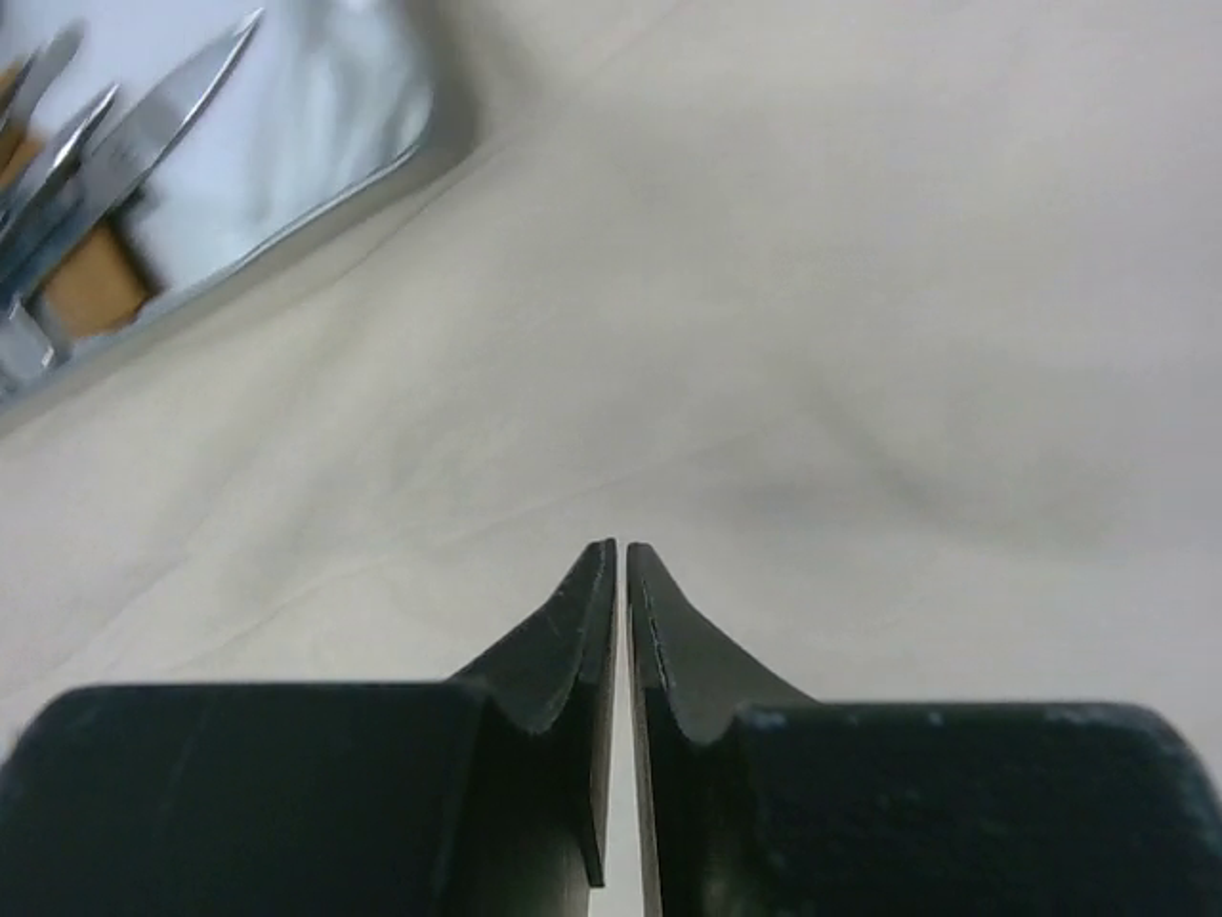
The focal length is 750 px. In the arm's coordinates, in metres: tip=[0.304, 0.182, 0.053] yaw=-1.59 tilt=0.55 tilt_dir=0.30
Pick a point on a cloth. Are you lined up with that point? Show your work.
Cloth: at (821, 297)
Spot straight below the gripper: (651, 486)
Error right in the image ≈ 0.037 m
Error up in the image ≈ 0.047 m
Image right, in the arm's axes = (cos(yaw), sin(yaw)) = (cos(-1.59), sin(-1.59)) = (-0.019, -1.000)
Image up, in the arm's axes = (-sin(yaw), cos(yaw)) = (1.000, -0.019)
Move = error right * image right + error up * image up = 0.037 * (-0.019, -1.000) + 0.047 * (1.000, -0.019) = (0.046, -0.038) m
Goal = tip + move = (0.304, 0.182) + (0.046, -0.038) = (0.350, 0.144) m
Distance to move = sqrt(0.046^2 + (-0.038)^2) = 0.060 m
Lined up (within 0.02 m)? 0.060 >= 0.02, so no
